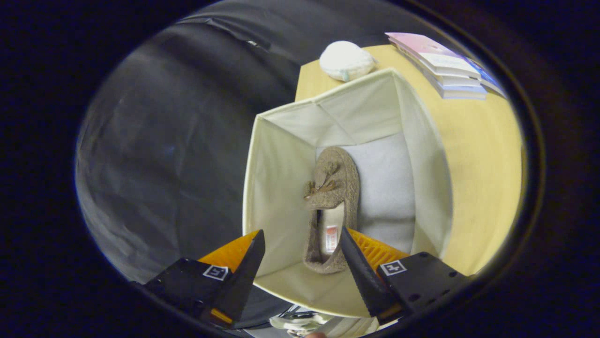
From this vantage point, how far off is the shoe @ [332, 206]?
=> Maybe 0.241 metres.
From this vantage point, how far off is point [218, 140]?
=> Maybe 0.392 metres.
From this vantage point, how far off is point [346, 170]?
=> Maybe 0.250 metres.
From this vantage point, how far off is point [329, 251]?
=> Maybe 0.246 metres.
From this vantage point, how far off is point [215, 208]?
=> Maybe 0.394 metres.
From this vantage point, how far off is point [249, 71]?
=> Maybe 0.407 metres.
